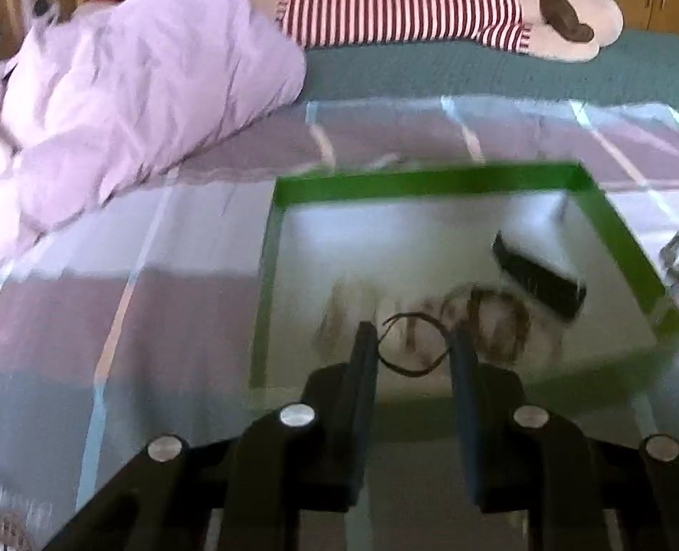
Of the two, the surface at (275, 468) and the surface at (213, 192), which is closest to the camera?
The surface at (275, 468).

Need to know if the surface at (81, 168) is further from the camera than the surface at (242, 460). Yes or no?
Yes.

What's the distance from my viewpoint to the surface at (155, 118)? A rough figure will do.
Approx. 18 inches.

